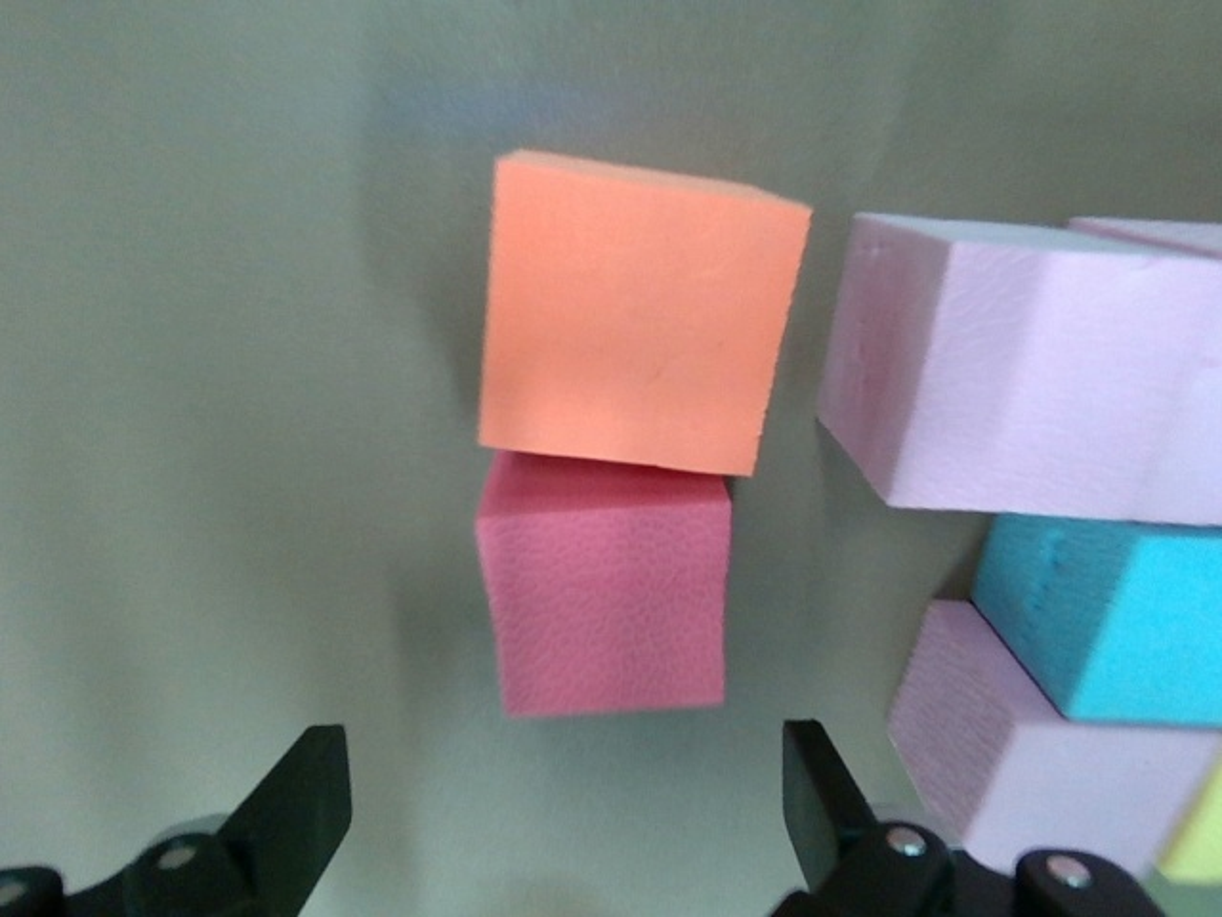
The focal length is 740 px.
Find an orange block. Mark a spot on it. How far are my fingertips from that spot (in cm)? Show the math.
Where the fingertips would meet: pixel (566, 730), depth ≈ 16.4 cm
Orange block: pixel (642, 285), depth ≈ 14.5 cm
Ahead = object depth − fingertip depth = 14.5 − 16.4 = -1.9 cm
Right of the fingertips ≈ 1.6 cm
Down from the fingertips ≈ -9.4 cm
Straight-line distance = √(ahead² + right² + down²) = √((-1.9)² + 1.6² + (-9.4)²) = 9.7 cm
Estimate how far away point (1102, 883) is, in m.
0.092
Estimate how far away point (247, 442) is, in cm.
22.4
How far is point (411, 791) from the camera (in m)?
0.287
